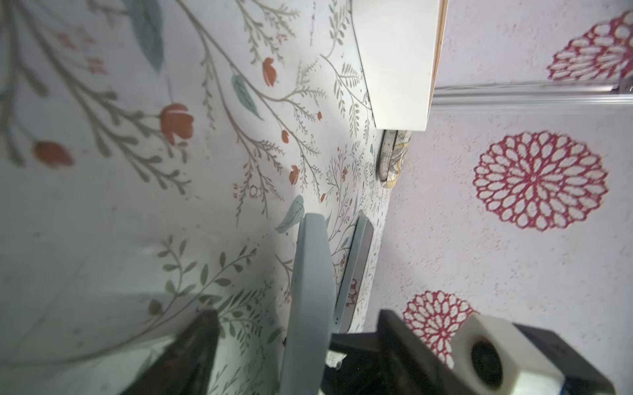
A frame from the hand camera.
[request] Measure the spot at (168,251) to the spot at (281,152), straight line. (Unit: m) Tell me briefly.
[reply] Somewhere around 0.071 meters.
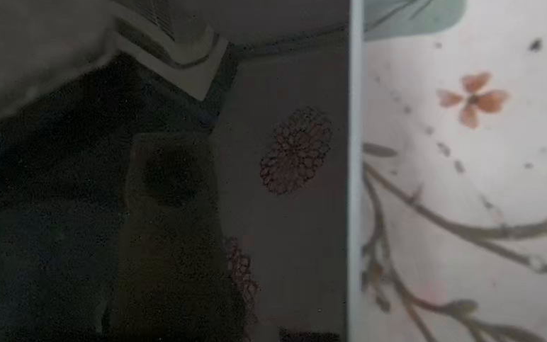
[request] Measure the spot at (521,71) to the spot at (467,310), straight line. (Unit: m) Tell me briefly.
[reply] Somewhere around 0.046 meters.
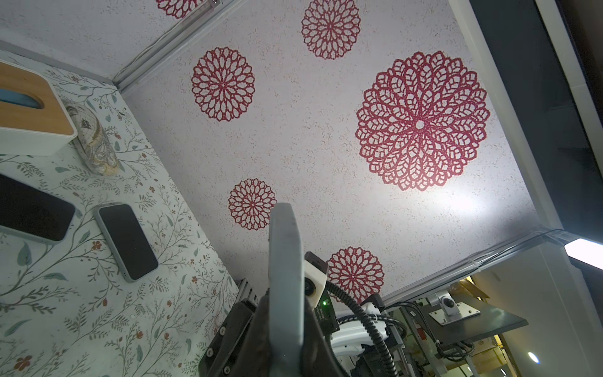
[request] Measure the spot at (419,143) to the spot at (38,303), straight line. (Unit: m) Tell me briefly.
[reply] Somewhere around 0.868 meters.
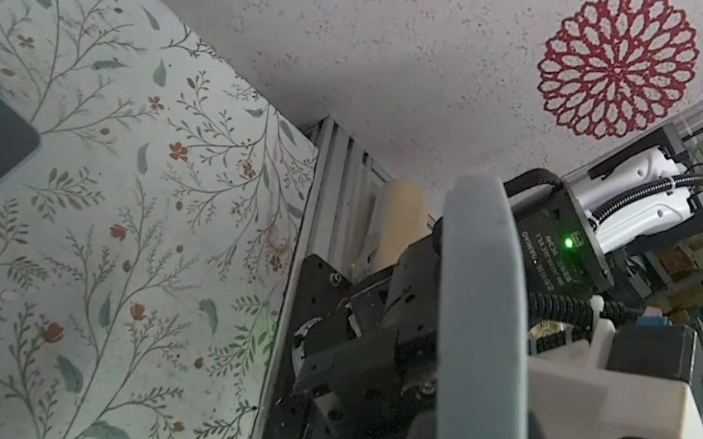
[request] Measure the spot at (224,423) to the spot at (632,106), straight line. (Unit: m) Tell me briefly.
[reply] Somewhere around 0.568 meters.
